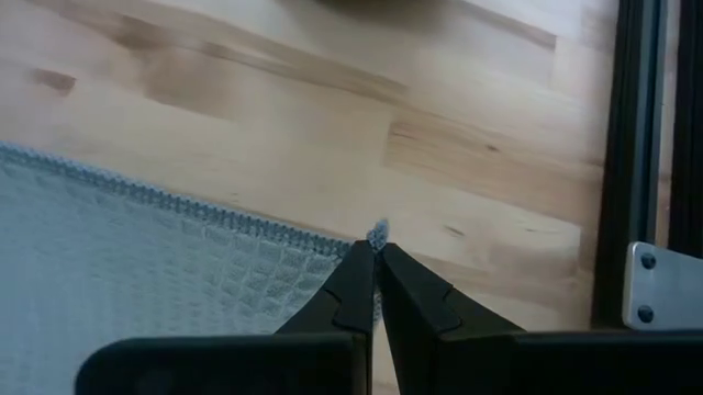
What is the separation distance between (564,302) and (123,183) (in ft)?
0.86

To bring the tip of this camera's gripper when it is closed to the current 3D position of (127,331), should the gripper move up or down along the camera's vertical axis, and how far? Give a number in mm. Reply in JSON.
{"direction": "down", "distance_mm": 47}

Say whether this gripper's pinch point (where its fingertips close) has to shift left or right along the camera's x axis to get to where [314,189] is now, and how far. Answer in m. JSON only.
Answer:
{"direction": "left", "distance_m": 0.030}

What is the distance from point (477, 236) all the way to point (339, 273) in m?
0.15

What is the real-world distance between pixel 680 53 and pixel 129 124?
0.37 meters

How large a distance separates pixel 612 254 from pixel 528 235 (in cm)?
5.3

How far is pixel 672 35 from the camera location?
0.857 ft

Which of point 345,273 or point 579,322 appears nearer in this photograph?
point 345,273

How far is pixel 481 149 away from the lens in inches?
8.89

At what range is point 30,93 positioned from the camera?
0.606ft

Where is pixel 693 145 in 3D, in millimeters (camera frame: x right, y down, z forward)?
(233, -34, 240)

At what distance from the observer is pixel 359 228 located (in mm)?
203

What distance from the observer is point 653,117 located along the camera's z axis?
240 mm

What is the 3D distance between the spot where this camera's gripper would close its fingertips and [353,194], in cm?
9.9

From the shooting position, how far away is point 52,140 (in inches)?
7.19

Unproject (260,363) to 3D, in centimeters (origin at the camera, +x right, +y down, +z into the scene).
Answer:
(-0.9, 1.7, 3.5)

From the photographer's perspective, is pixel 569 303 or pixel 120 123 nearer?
pixel 120 123

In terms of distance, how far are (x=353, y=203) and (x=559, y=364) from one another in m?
0.17

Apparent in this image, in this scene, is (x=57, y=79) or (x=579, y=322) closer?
(x=57, y=79)

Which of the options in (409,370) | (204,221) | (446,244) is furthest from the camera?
(446,244)

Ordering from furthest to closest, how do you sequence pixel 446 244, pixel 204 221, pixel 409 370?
pixel 446 244
pixel 204 221
pixel 409 370

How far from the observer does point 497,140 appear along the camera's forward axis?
22.9 cm

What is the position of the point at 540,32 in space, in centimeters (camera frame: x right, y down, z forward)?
(13.5, -11.5, 25.1)

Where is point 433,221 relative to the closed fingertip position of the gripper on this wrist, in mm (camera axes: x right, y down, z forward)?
(39, -3, 103)

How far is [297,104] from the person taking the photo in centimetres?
20.9

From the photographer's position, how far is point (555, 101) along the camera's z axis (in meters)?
0.24

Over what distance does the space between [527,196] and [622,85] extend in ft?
0.37
